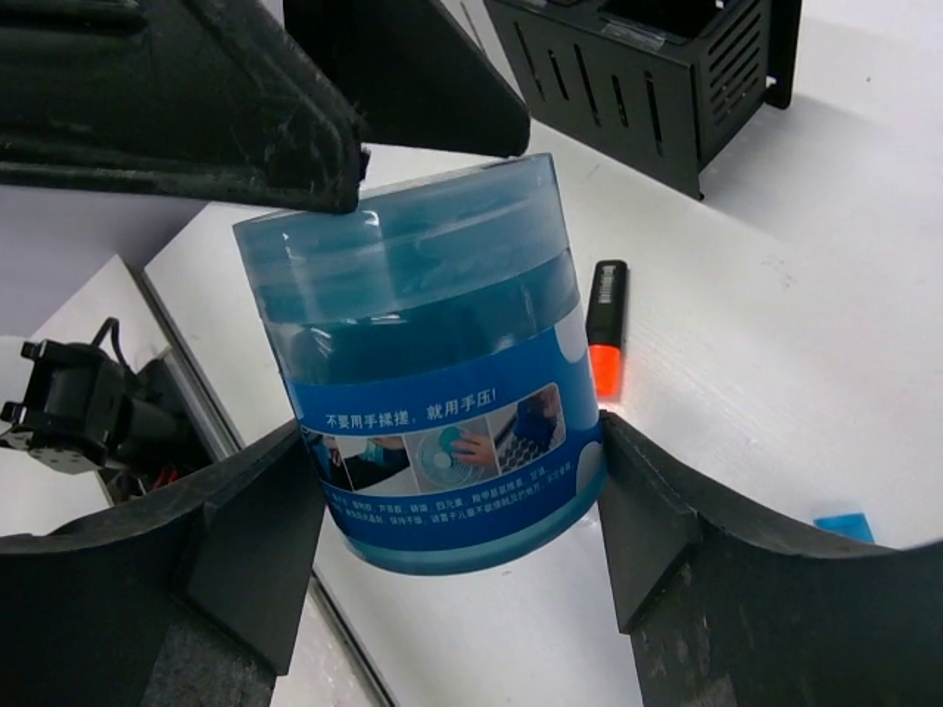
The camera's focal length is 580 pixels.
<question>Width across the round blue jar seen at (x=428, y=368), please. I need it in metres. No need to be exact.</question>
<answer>0.06 metres</answer>
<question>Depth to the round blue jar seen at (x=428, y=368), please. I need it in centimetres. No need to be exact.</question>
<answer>10 centimetres</answer>
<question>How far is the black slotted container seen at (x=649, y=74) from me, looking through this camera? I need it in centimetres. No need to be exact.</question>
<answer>36 centimetres</answer>
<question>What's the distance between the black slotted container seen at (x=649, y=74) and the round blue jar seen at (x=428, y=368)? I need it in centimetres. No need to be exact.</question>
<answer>33 centimetres</answer>
